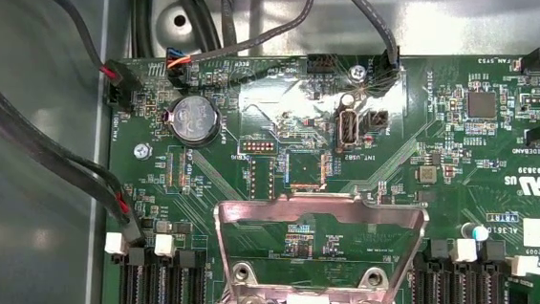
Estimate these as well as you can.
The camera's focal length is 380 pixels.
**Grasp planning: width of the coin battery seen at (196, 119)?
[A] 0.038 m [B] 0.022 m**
[B]

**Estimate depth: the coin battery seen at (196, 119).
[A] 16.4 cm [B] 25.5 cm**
[A]

